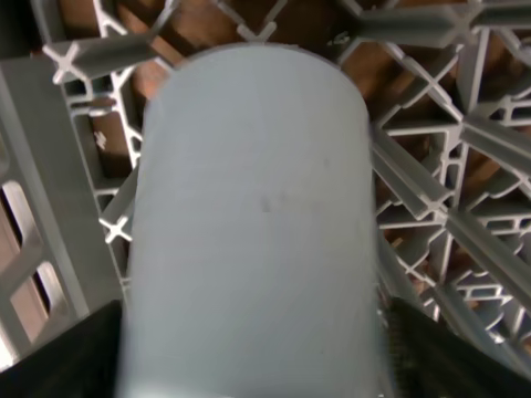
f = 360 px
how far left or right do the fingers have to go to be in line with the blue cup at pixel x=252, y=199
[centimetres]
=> right 0.1
